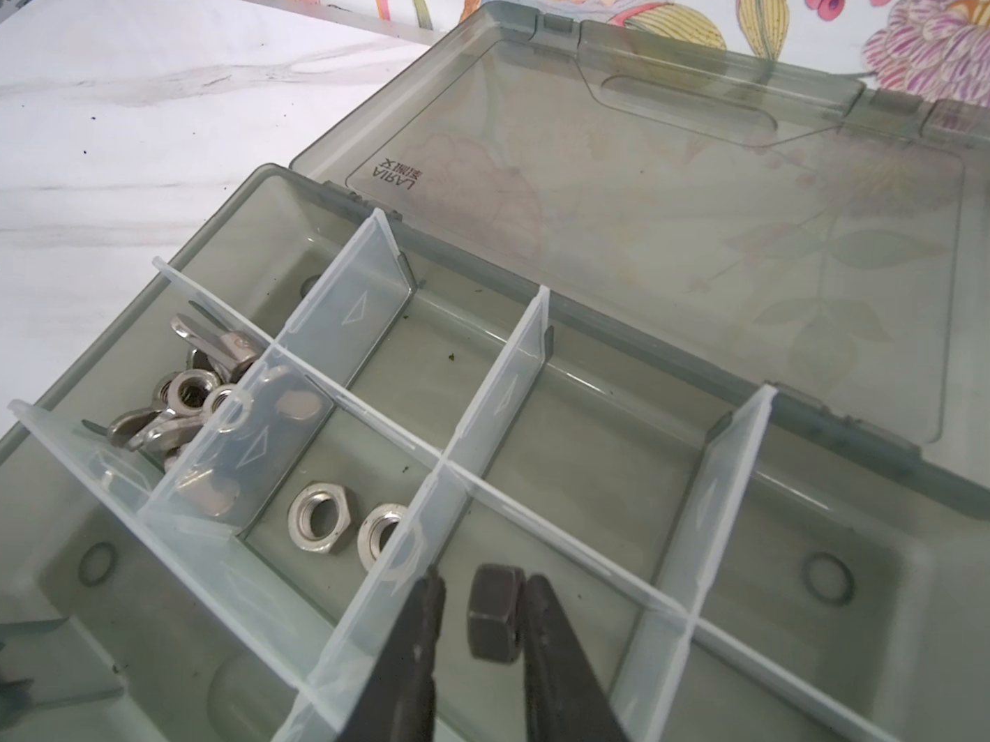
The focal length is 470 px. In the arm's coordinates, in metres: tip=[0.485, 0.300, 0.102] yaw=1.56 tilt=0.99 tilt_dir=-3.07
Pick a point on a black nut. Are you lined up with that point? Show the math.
Black nut: at (495, 588)
Spot straight below the gripper: (472, 600)
Offset right in the picture ≈ 0.005 m
Offset up in the picture ≈ 0.002 m
Picture right, in the arm's axes = (cos(yaw), sin(yaw)) = (cos(1.56), sin(1.56)) = (0.011, 1.000)
Picture up, in the arm's axes = (-sin(yaw), cos(yaw)) = (-1.000, 0.011)
Move = offset right * picture right + offset up * picture up = 0.005 * (0.011, 1.000) + 0.002 * (-1.000, 0.011) = (-0.002, 0.005) m
Goal = tip + move = (0.485, 0.300) + (-0.002, 0.005) = (0.483, 0.305) m
Distance to move = sqrt((-0.002)^2 + 0.005^2) = 0.005 m
Lined up (within 0.02 m)? 0.005 < 0.02, so yes
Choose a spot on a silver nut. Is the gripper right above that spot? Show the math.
Silver nut: at (319, 491)
Spot straight below the gripper: (472, 600)
Offset right in the picture ≈ -0.068 m
Offset up in the picture ≈ 0.037 m
Picture right, in the arm's axes = (cos(yaw), sin(yaw)) = (cos(1.56), sin(1.56)) = (0.011, 1.000)
Picture up, in the arm's axes = (-sin(yaw), cos(yaw)) = (-1.000, 0.011)
Move = offset right * picture right + offset up * picture up = -0.068 * (0.011, 1.000) + 0.037 * (-1.000, 0.011) = (-0.038, -0.068) m
Goal = tip + move = (0.485, 0.300) + (-0.038, -0.068) = (0.447, 0.232) m
Distance to move = sqrt((-0.038)^2 + (-0.068)^2) = 0.078 m
Lined up (within 0.02 m)? 0.078 >= 0.02, so no
